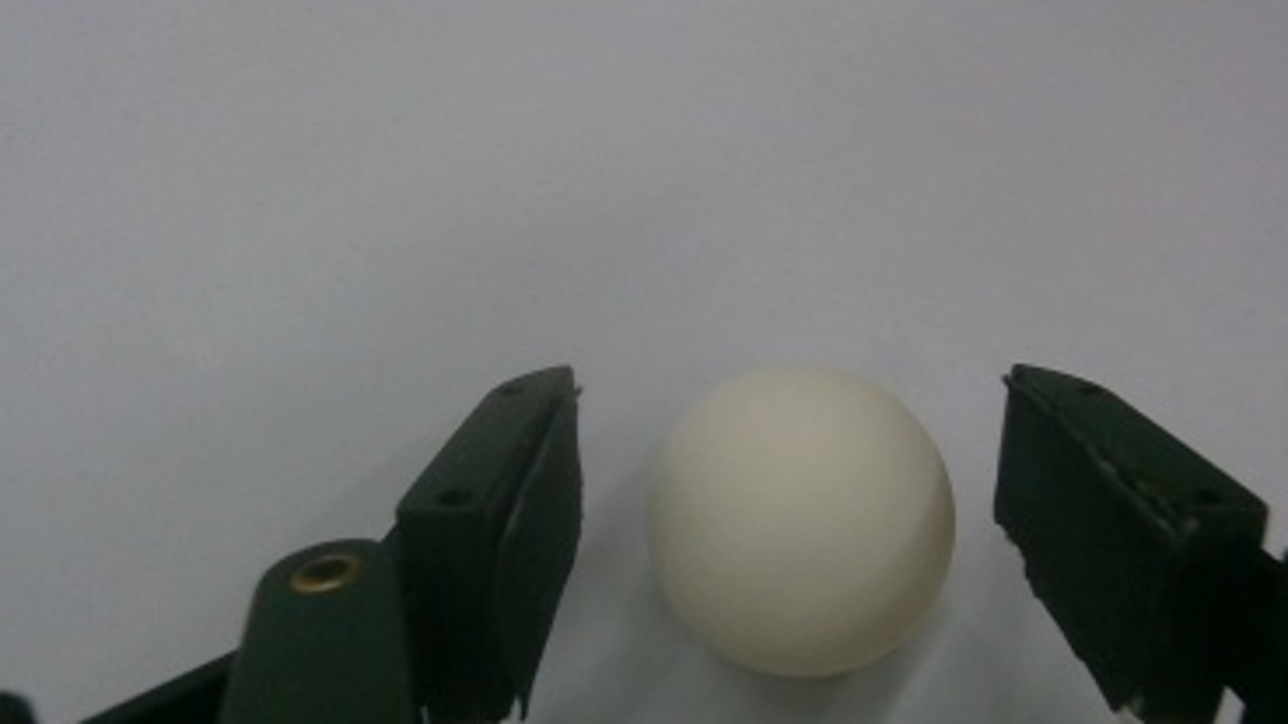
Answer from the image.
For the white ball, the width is 4 centimeters.
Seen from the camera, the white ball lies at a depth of 8 centimeters.
